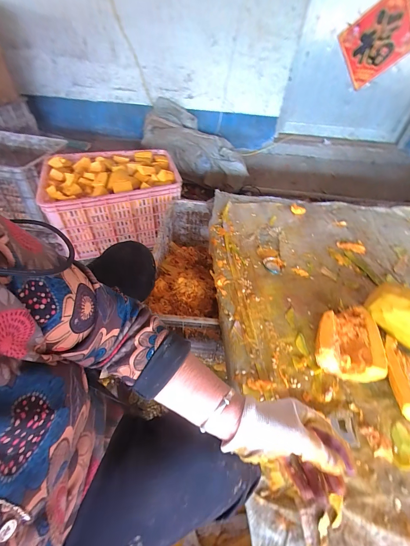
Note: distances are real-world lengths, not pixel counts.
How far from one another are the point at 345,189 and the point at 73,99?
1.826m

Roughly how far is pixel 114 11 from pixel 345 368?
1.667m

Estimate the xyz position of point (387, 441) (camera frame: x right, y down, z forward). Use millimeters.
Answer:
(341, 315, 468)

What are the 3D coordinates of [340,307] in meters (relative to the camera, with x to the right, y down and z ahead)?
(0.359, 0.091, 0.667)

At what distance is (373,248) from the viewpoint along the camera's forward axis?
84.4 cm

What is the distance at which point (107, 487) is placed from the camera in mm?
325

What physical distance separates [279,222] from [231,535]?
2.843 feet

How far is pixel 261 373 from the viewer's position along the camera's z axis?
538 mm

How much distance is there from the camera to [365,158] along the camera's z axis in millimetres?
1775

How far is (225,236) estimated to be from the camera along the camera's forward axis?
813 mm

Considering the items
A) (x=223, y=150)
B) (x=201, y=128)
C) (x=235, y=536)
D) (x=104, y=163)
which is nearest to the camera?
(x=235, y=536)

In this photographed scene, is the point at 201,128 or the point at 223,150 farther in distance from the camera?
the point at 201,128

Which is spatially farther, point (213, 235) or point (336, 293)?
point (213, 235)

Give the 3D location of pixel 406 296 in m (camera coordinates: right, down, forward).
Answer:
(0.450, 0.053, 0.560)

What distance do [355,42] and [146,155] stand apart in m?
1.340

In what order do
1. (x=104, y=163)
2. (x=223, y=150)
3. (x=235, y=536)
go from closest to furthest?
(x=235, y=536) < (x=104, y=163) < (x=223, y=150)

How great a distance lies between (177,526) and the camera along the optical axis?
11.92 inches

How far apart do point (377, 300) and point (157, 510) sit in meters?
0.597

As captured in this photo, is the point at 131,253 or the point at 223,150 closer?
the point at 131,253

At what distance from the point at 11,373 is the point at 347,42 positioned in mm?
2032

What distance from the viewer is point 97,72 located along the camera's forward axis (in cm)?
140.0

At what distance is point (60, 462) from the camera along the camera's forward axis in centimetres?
21.7

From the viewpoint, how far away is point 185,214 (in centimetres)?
101.9
